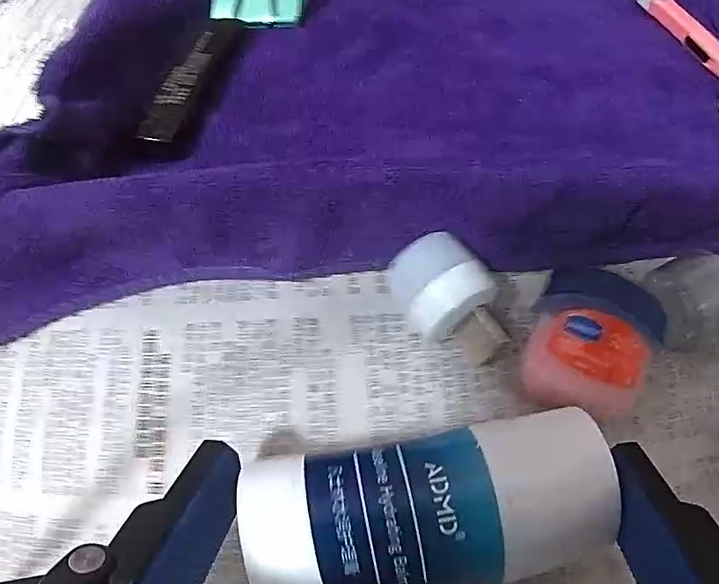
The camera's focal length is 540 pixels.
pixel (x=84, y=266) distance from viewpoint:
15cm
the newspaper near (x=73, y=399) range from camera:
14cm
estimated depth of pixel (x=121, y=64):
19cm
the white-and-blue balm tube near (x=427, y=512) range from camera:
9cm
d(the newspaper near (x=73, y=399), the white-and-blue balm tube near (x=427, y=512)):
11cm
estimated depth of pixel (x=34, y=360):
15cm
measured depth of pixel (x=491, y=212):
14cm
